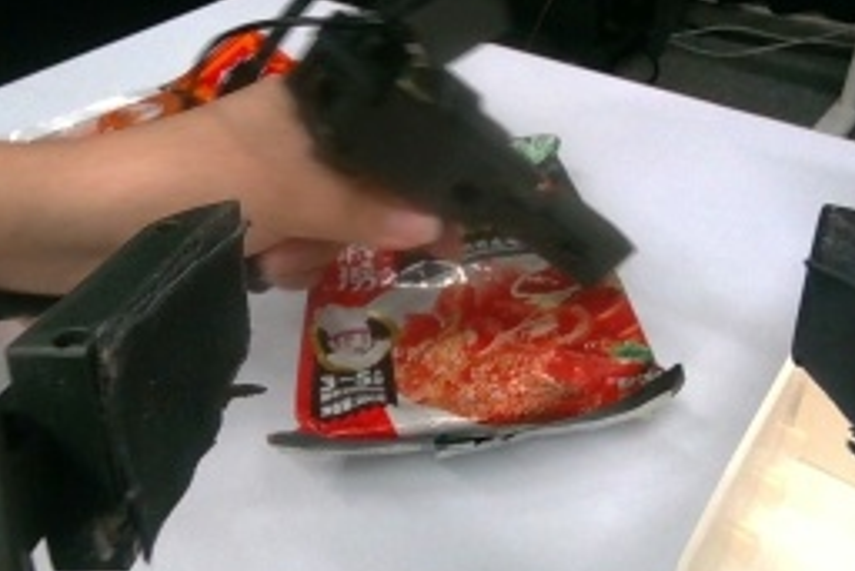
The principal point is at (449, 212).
<question>Express the location of the packet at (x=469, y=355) relative to the camera as a 3D vector in cm, with the axes being x right, y down, z forward.</question>
<answer>(0.8, 5.5, 28.0)</answer>
